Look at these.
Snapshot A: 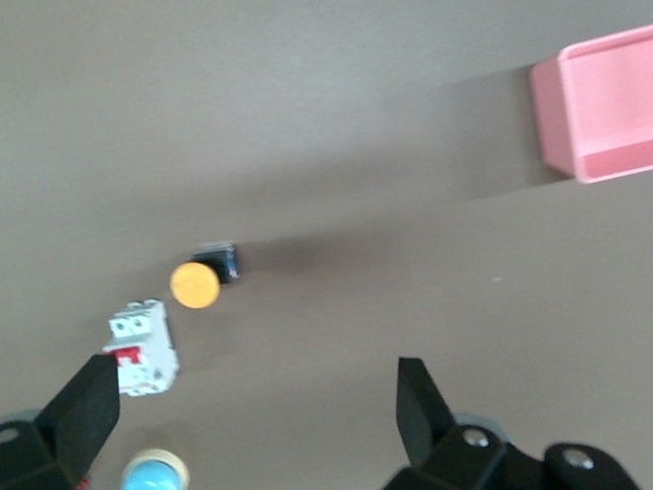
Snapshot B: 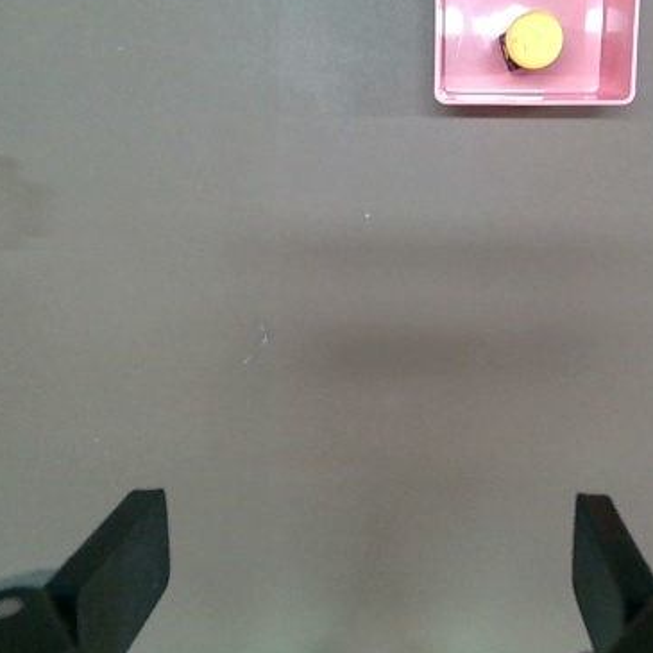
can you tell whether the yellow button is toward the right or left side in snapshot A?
Left
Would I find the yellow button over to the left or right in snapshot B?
Right
